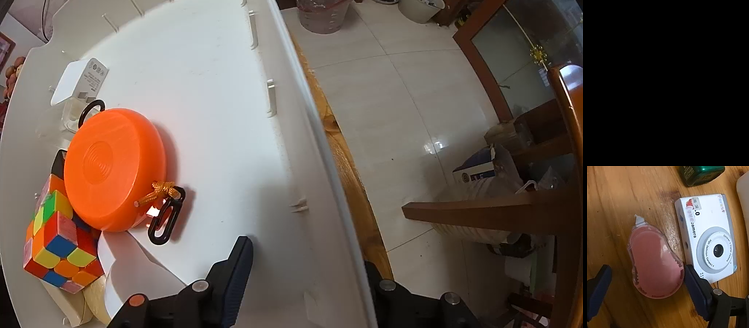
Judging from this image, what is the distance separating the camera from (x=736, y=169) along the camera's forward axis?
0.15 metres

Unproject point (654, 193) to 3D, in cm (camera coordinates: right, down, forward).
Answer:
(-1.3, -5.4, 12.1)

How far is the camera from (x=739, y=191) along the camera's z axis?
0.449ft

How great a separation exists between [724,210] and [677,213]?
5.1 cm

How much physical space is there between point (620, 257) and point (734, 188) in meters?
0.17

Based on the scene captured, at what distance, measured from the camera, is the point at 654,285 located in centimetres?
10.8

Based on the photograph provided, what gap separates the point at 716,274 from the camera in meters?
0.12

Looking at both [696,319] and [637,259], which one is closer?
[637,259]

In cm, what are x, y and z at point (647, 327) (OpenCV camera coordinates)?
(-2.0, 10.1, 13.3)

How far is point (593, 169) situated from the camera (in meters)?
0.10

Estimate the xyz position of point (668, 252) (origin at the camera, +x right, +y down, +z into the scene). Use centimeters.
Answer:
(0.0, 0.5, 10.9)

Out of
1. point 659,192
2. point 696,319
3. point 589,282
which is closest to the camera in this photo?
point 589,282

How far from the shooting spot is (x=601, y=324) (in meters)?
0.12

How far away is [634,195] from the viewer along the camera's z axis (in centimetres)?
11.6

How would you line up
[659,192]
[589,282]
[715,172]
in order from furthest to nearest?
1. [659,192]
2. [715,172]
3. [589,282]

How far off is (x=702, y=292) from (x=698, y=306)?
11 mm

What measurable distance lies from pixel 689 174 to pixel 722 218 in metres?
0.06

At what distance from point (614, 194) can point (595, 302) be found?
101 millimetres

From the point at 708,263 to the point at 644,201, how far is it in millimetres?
87

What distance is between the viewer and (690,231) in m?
0.11

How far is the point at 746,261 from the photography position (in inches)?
6.32

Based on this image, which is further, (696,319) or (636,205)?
(696,319)
